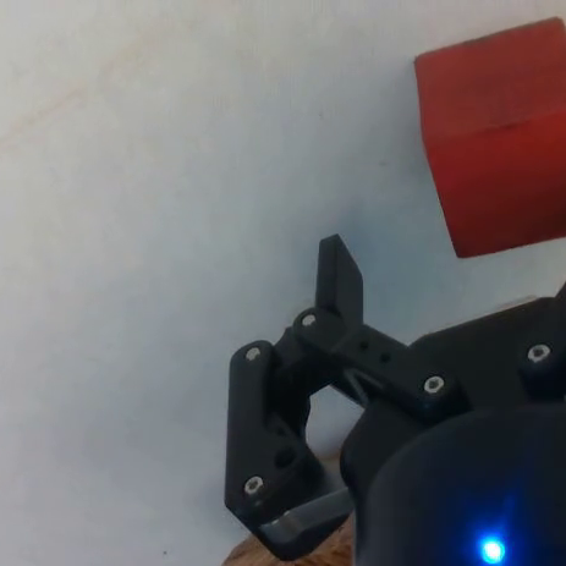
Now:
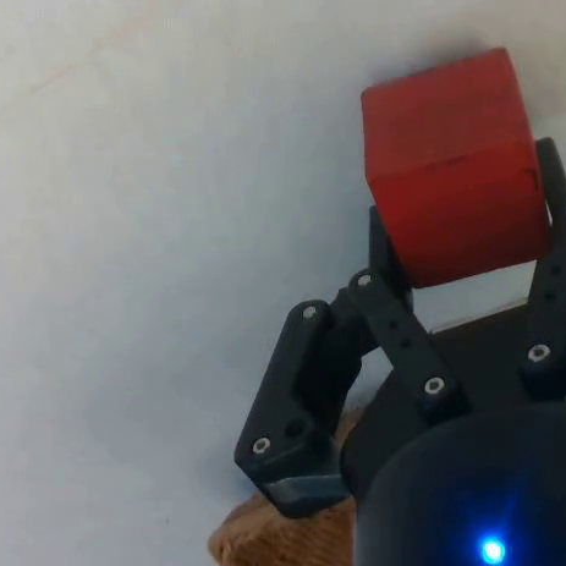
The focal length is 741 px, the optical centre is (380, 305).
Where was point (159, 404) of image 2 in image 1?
[155, 440]
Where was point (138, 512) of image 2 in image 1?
[135, 548]
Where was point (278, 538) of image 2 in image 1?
out of view
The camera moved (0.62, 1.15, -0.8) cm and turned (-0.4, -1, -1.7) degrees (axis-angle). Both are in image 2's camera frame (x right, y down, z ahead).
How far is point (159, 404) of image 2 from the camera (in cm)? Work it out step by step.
Match in image 1: (155, 440)
Lens distortion: small
Without the rotation = (155, 440) rotated by (0.4, 1, 1.7) degrees = (166, 427)
Parallax in y = 427 − 404 = 23 px
Pixels from centre = 427 − 305 = 122 px
Depth = (focal length × move down − pixels from centre × move ahead) / parallax = (741 × 1.15 − 122 × (-0.8)) / 23 = (852.15 − (-97.6)) / 23 = 949.75 / 23 = 41.3 cm
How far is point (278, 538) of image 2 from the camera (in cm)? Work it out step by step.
Match in image 1: out of view, so can't triangulate
Depth by eye ≈ 45.0 cm
